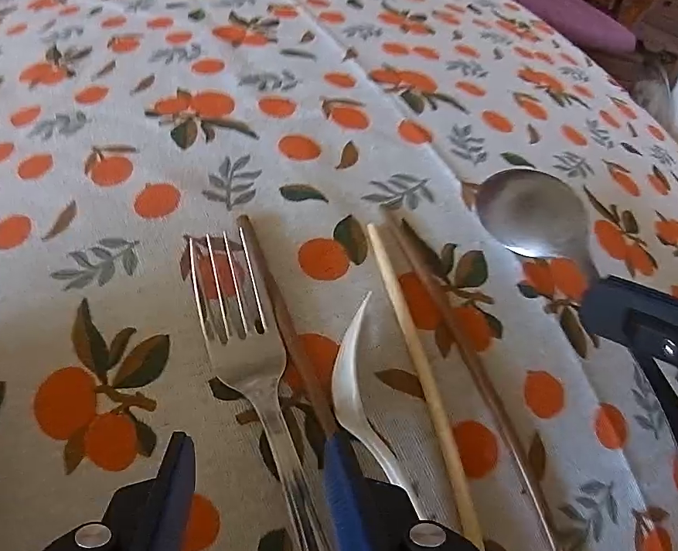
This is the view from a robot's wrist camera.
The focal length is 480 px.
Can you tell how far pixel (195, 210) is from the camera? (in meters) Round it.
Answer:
0.20m
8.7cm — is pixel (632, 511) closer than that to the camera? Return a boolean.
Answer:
False
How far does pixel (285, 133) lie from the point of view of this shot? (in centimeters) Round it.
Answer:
24cm
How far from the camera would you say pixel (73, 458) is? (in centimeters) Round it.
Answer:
13cm
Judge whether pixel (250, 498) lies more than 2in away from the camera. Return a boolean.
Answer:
True
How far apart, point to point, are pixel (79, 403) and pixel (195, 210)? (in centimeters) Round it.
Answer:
10cm
